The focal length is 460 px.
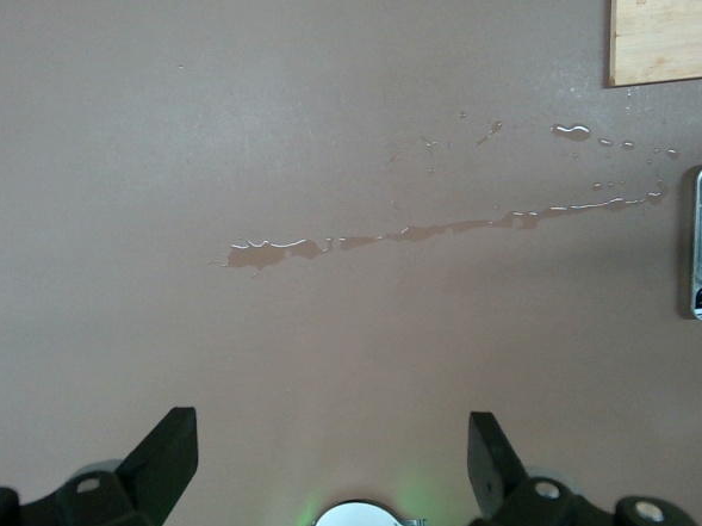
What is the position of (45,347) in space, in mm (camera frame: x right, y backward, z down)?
(-457, -698, 127)

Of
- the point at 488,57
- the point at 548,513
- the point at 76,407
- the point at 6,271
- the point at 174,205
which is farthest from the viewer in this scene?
the point at 76,407

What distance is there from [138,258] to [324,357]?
11.65 inches

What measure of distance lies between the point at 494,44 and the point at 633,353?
45.2 cm

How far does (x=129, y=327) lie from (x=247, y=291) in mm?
189

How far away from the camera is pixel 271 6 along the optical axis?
1.827 feet

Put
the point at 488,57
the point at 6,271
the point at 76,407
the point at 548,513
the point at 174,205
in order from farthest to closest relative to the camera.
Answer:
the point at 76,407
the point at 6,271
the point at 174,205
the point at 488,57
the point at 548,513

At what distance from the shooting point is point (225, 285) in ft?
2.137

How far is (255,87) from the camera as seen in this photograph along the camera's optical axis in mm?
582

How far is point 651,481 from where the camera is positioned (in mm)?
670

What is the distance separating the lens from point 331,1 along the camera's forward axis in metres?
0.550

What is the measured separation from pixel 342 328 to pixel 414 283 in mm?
120

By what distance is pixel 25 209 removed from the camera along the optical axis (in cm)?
64.7

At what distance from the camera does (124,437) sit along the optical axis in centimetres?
72.7

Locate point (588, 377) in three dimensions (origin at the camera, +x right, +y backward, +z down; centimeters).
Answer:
(33.5, -64.0, 16.1)

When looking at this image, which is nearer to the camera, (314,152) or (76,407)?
(314,152)

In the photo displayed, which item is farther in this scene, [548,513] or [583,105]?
[583,105]

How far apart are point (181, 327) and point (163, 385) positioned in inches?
4.03

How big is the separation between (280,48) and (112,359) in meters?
0.505

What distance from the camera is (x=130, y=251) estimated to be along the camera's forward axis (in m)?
0.650

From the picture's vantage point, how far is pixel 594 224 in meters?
0.588

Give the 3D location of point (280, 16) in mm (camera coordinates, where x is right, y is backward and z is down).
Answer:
(-85, -559, -299)

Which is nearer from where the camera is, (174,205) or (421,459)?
(174,205)
